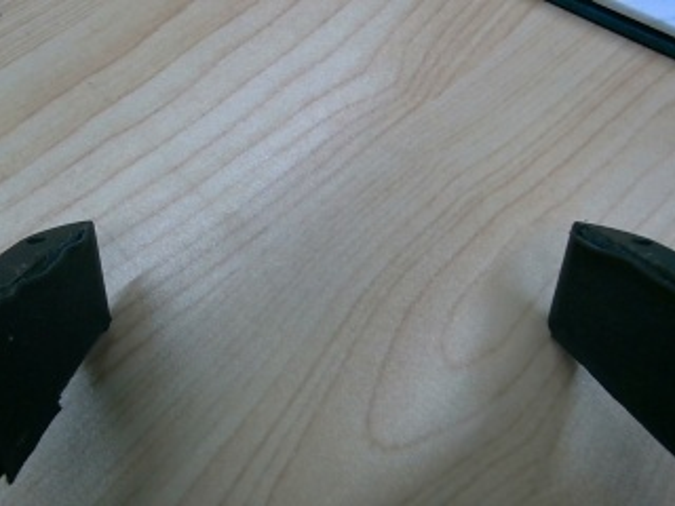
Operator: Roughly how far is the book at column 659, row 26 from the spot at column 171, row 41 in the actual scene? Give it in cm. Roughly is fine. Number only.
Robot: 13
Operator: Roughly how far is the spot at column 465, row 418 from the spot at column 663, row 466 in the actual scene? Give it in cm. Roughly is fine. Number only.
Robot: 4
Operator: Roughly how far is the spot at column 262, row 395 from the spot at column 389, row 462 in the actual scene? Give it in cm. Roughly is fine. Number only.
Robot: 3
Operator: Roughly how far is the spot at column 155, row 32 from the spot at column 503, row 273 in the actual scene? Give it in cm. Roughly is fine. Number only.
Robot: 11
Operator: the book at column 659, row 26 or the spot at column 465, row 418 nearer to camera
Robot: spot at column 465, row 418
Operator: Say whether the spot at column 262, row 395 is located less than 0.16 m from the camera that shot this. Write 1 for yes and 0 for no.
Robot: 1
